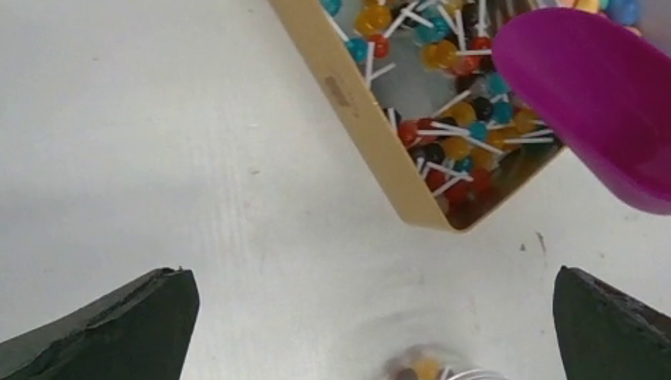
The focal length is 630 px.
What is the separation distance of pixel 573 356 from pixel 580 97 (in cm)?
15.4

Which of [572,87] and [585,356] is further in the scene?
[572,87]

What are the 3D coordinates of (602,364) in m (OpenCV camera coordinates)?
(0.050, 0.033, 0.112)

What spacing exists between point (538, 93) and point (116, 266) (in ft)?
0.70

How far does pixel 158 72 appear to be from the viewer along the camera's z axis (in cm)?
31.7

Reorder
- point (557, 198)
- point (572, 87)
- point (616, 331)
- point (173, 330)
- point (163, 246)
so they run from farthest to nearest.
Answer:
point (557, 198), point (163, 246), point (572, 87), point (173, 330), point (616, 331)

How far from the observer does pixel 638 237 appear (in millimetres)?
443

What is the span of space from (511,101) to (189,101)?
192 mm

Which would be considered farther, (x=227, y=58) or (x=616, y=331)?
(x=227, y=58)

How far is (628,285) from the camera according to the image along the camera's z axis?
44.1 centimetres

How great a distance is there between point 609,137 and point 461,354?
0.19m

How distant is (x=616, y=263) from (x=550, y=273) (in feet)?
0.20

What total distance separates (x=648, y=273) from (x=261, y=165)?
0.30 metres

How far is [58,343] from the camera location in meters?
0.10

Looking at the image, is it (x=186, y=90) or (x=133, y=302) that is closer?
(x=133, y=302)

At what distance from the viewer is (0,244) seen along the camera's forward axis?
29.3 centimetres

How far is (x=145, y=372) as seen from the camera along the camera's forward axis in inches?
4.79

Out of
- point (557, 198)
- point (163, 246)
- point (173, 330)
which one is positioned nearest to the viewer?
point (173, 330)

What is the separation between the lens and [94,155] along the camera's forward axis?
0.31 meters

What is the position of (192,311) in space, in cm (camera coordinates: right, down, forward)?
(-3.4, 2.9, 15.3)

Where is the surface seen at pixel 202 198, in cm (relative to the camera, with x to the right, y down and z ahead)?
(-6.7, 0.5, 32.6)

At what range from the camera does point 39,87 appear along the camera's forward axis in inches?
11.72

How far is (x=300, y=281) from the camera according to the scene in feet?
1.14
